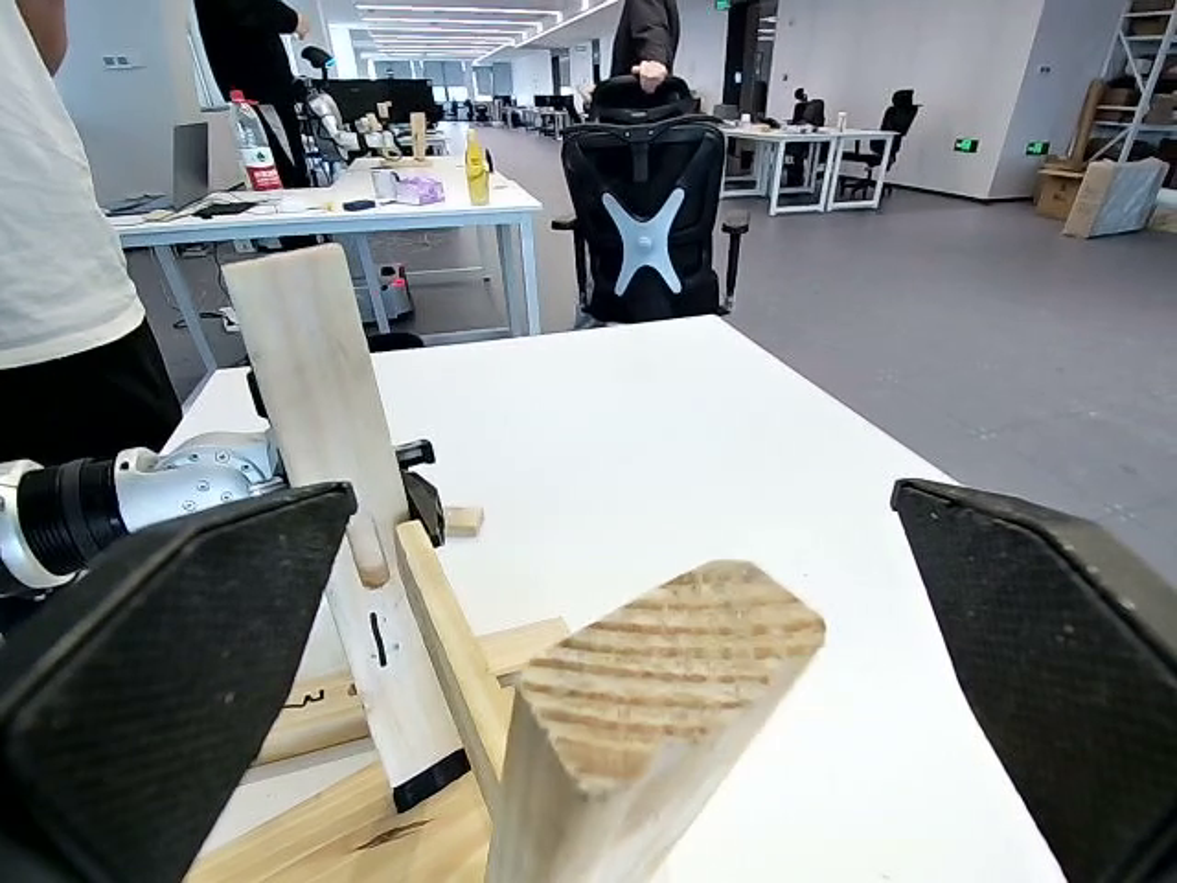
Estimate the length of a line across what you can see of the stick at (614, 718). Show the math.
Physical span ≈ 3.1 cm
Edges: (534, 660), (712, 790)
Apparent span = √((712 − 534)² + (790 − 660)²) = 220 px
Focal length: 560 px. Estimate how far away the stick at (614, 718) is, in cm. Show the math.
Distance = focal length × physical span ÷ apparent span = 560 × 3.1 ÷ 220 = 7.9 cm
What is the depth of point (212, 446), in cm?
29.3
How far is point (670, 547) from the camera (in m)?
0.440
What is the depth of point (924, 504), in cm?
8.9
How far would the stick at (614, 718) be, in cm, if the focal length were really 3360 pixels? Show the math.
Distance = focal length × physical span ÷ apparent span = 3360 × 3.1 ÷ 220 = 47.3 cm
